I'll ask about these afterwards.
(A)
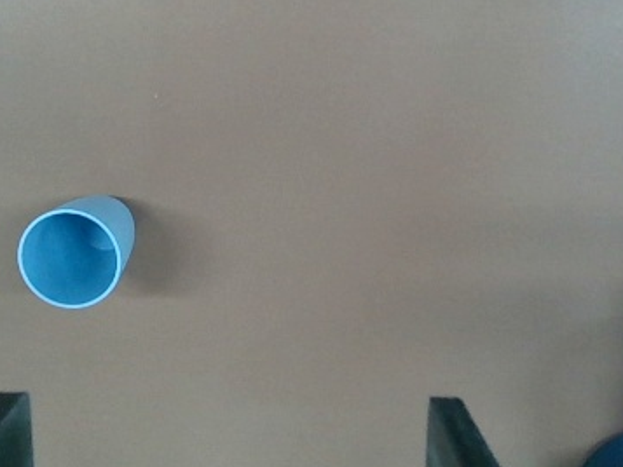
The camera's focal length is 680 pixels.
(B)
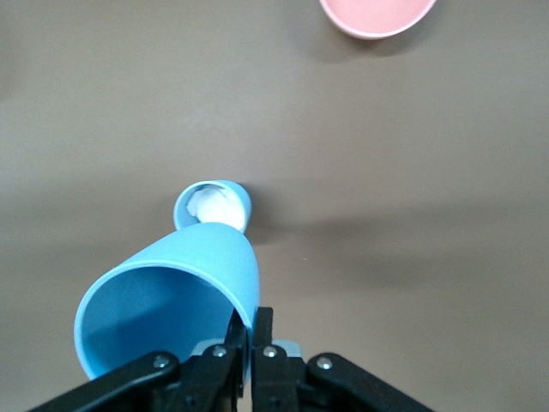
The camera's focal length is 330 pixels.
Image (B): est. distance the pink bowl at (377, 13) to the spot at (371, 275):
33.5 cm
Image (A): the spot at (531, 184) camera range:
61.8 cm
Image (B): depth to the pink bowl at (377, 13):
39.3 cm
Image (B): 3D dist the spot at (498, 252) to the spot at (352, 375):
43.9 cm
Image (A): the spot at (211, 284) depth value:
63.1 cm
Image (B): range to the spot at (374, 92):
42.2 cm
